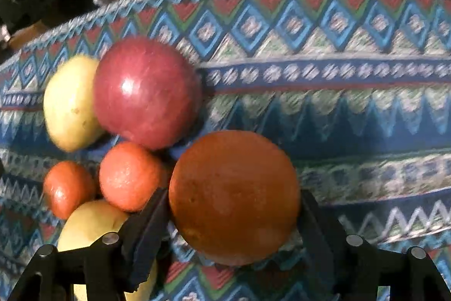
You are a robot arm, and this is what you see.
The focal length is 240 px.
**Considering only the image's vertical axis, to reach the orange near (234,185), which way does the cloth near (380,76) need to move?**
down

**To get the red apple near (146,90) onto the orange near (234,185), is the required image direction down or up?**
down

**The cloth near (380,76): which way does the red apple have to move to get there, right or left?**
right

**Tell me whether the cloth near (380,76) has to head closer to the camera or farther from the camera to reach the orange near (234,185).**
closer

**Is the orange near (234,185) less than 10 centimetres in width?**
yep

**Getting the orange near (234,185) to the cloth near (380,76) means moving it which way on screen, right or left?**
right

